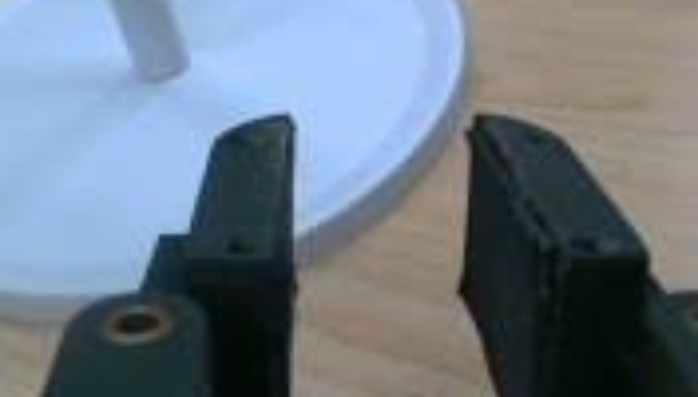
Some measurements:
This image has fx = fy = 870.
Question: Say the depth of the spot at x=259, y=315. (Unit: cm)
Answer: 7.7 cm from the camera.

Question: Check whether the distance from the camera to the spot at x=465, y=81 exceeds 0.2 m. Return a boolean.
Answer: True

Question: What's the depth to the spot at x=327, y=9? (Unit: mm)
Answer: It's about 313 mm away.

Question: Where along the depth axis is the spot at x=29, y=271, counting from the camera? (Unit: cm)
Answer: It's roughly 23.7 cm from the lens.

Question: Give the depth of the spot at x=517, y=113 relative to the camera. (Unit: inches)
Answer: That's 10.8 in.

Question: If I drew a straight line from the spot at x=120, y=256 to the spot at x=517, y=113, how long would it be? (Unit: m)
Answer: roughly 0.129 m

